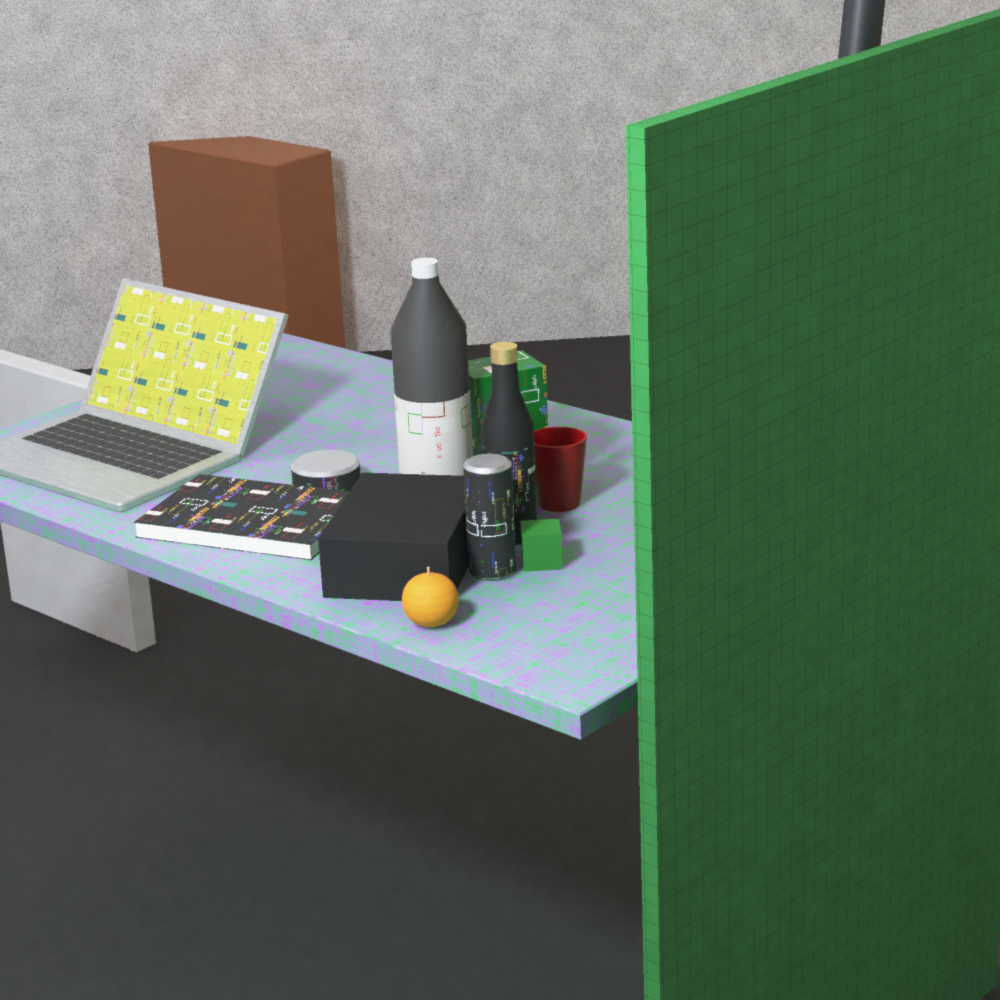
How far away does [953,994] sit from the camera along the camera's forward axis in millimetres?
2664

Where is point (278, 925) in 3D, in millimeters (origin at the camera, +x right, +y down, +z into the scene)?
(-301, 579, 2950)

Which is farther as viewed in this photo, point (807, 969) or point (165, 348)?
point (165, 348)

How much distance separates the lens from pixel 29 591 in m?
3.914

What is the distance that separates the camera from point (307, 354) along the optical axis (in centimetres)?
317.0

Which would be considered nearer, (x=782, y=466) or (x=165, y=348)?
(x=782, y=466)

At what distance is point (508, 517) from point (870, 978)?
680mm

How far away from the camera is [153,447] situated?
2.803 m

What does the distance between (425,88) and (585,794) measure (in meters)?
2.260

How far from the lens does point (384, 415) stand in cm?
291.5

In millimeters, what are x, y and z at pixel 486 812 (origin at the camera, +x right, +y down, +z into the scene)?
(-20, 461, 3203)

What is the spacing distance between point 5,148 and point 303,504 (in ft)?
8.825

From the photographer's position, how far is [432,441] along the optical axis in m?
2.512

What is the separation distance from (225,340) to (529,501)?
0.565 meters

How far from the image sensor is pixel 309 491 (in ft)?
8.598

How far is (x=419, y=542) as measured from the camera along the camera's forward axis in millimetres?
2334

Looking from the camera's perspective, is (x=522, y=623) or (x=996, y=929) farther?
(x=996, y=929)
